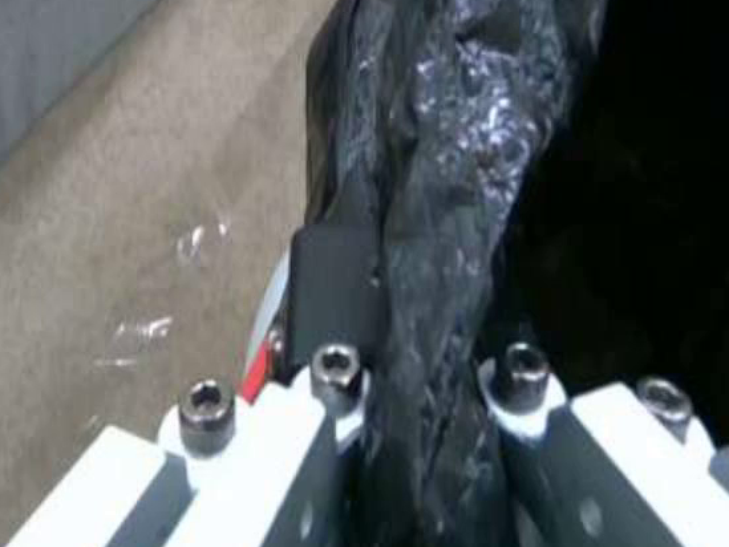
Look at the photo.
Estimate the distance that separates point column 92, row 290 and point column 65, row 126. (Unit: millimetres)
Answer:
about 144 millimeters
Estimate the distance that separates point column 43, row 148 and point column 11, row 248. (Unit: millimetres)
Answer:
about 87 millimeters
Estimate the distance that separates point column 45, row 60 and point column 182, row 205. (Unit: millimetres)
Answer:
about 150 millimeters
